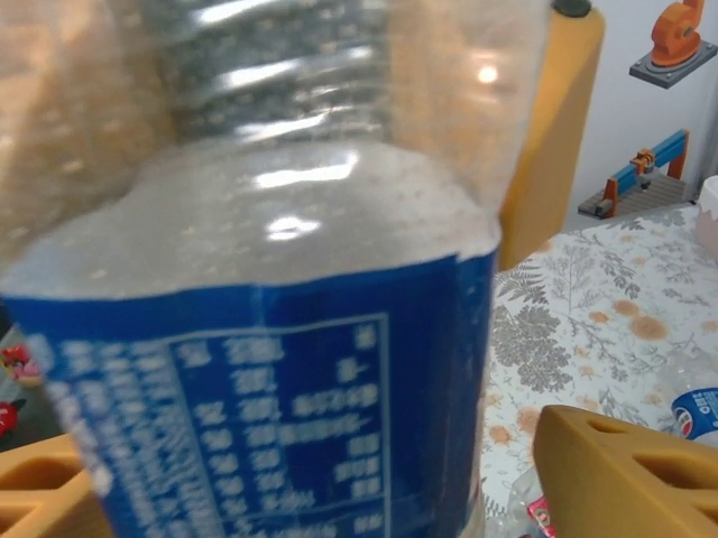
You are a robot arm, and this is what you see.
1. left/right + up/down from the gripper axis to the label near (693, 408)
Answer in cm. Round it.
Shift 31 cm to the right and 22 cm down.
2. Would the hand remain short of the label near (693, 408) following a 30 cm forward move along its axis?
nope
